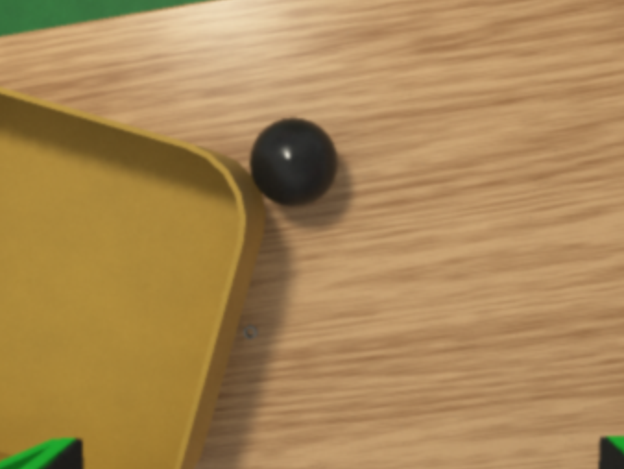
<question>Which is nearer in depth, the ball near column 294, row 163 or the bin near column 41, row 294?</question>
<answer>Pretty sure it's the ball.</answer>
<question>I'd like to know the distance between the ball near column 294, row 163 and the bin near column 41, row 294.</question>
<answer>~234mm</answer>
<question>What's the distance from my viewpoint to pixel column 414, row 183?</question>
<answer>It's about 455mm away.</answer>
<question>what is distance between pixel column 567, row 133 and pixel column 139, row 56</question>
<answer>Somewhere around 324mm.</answer>
<question>What's the as-the-crow-flies distance from pixel column 414, row 183 to pixel column 399, row 76?</question>
<answer>Just about 79mm.</answer>
<question>Guess how far pixel column 113, row 423 is from the lens.</question>
<answer>Its depth is about 482mm.</answer>
<question>distance from camera to pixel column 567, row 133?</question>
<answer>That's 445mm.</answer>
<question>Checking: how far is pixel column 139, row 56 from my camera right now?</question>
<answer>About 464mm.</answer>
